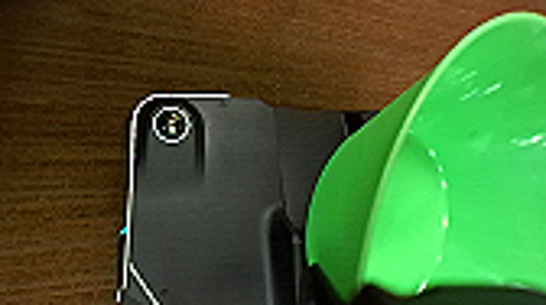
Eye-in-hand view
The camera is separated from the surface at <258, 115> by 516mm.
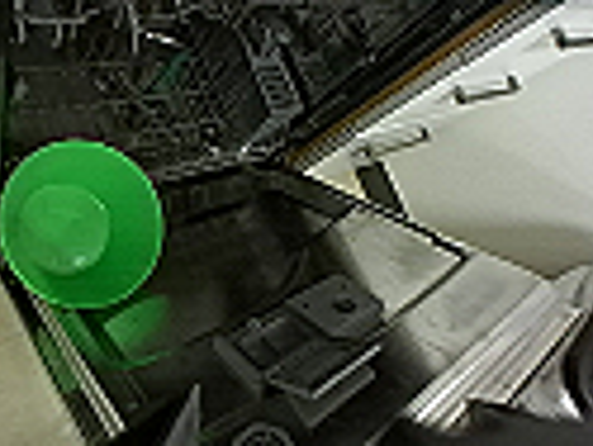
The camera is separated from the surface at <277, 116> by 806mm.
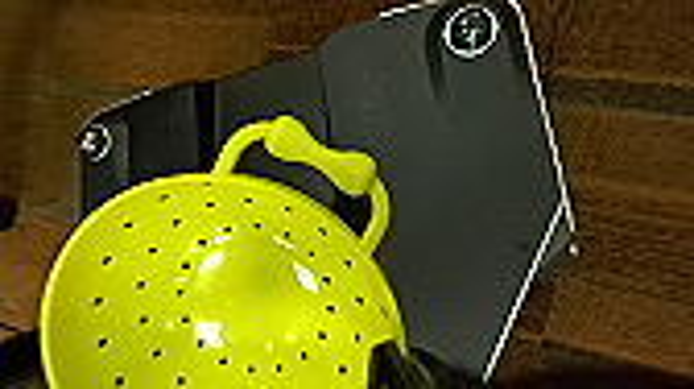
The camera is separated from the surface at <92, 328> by 127mm.
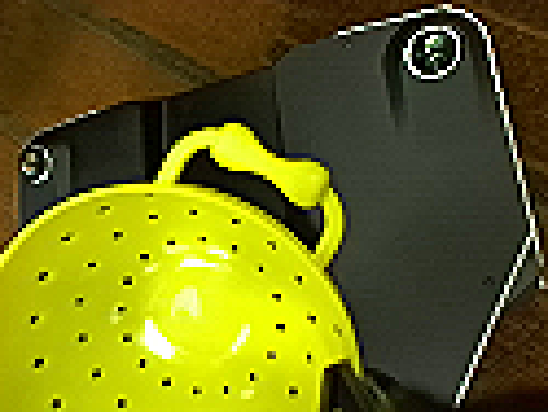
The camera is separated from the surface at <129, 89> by 872mm.
